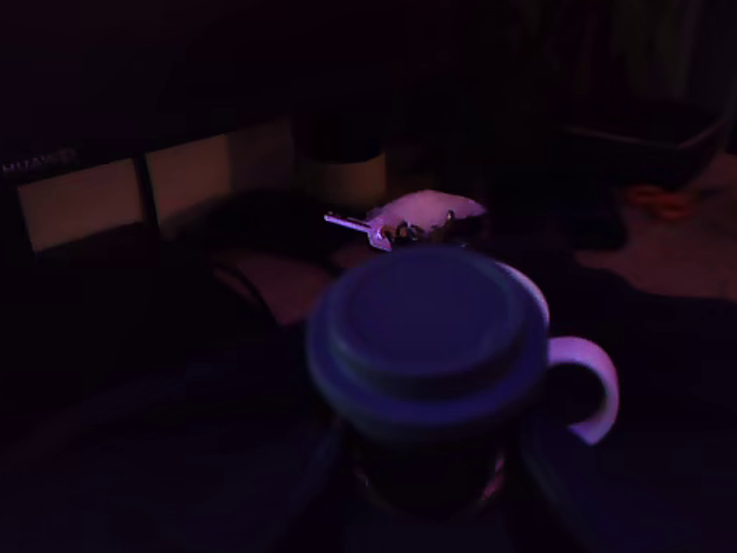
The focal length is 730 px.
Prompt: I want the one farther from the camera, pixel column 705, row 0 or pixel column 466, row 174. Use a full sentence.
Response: Of pixel column 705, row 0 and pixel column 466, row 174, the one sitting further away is pixel column 705, row 0.

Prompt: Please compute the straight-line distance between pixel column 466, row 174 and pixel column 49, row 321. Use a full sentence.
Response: The real-world distance between pixel column 466, row 174 and pixel column 49, row 321 is approximately 314 mm.

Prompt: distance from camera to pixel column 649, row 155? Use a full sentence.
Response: Pixel column 649, row 155 sits 537 mm from the camera.

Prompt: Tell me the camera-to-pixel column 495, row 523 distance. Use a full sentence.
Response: Pixel column 495, row 523 appears at a camera distance of 278 mm.

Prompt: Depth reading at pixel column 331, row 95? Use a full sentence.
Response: The camera sees pixel column 331, row 95 at a depth of 414 mm.

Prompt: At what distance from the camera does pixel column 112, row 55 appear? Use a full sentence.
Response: The range from the camera to pixel column 112, row 55 is 325 mm.

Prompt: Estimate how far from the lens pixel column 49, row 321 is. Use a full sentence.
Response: The estimated depth of pixel column 49, row 321 from the camera is 402 mm.

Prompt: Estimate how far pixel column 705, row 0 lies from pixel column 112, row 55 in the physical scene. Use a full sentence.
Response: The actual distance between pixel column 112, row 55 and pixel column 705, row 0 is close to 698 mm.

